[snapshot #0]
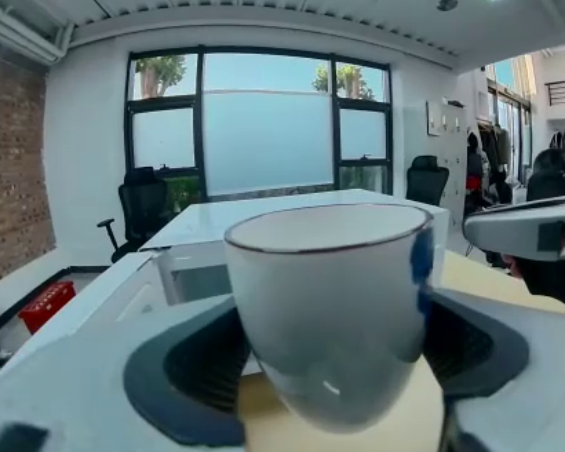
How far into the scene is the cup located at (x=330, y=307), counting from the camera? 0.07 metres
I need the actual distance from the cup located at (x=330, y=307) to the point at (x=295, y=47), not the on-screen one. 3.00 metres
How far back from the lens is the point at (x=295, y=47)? 2.05 metres
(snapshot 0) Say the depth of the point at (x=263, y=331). 0.08 metres
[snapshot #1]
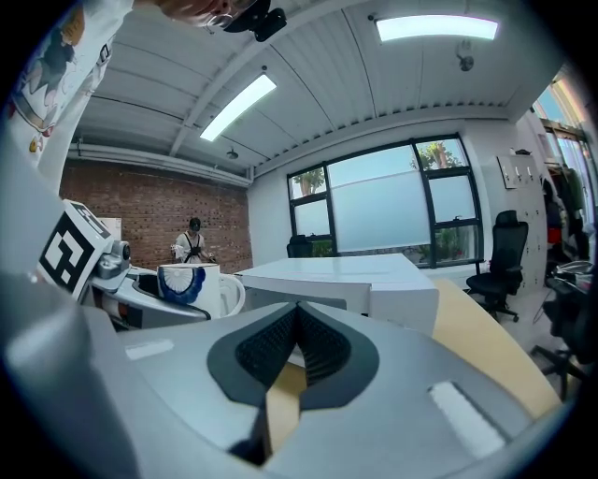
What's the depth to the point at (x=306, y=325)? 0.09 metres
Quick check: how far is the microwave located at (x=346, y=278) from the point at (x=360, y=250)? 2.36 metres
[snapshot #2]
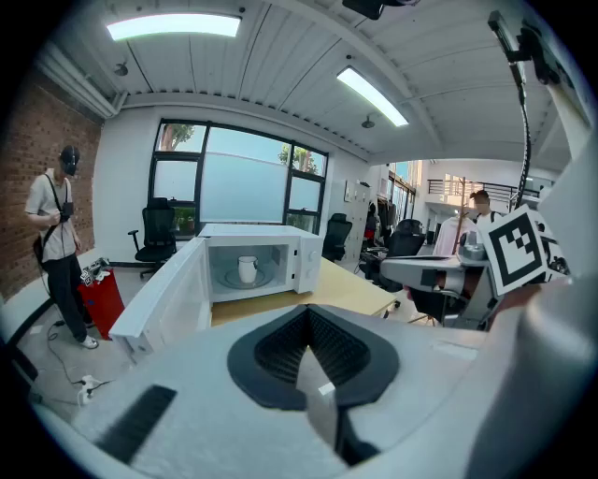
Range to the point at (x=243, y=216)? 2.58 metres
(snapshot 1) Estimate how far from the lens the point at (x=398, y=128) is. 1.70 metres
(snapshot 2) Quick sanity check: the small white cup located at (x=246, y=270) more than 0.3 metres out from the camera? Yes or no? Yes
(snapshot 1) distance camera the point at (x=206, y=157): 2.35 metres
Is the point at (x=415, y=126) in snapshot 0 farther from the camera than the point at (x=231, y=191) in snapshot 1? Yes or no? No
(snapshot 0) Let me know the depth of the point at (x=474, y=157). 2.26 metres
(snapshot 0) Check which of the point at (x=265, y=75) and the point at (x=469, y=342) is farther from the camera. The point at (x=265, y=75)
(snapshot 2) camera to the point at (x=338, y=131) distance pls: 2.52 metres
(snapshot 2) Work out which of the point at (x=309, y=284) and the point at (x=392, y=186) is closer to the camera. The point at (x=309, y=284)
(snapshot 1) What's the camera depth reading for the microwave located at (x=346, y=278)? 0.25 metres
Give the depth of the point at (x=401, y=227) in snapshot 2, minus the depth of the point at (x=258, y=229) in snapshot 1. -2.17 metres
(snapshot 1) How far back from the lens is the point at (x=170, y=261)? 2.04 metres
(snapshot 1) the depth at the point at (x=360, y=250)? 2.39 metres
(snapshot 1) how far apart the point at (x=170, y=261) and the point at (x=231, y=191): 2.06 metres
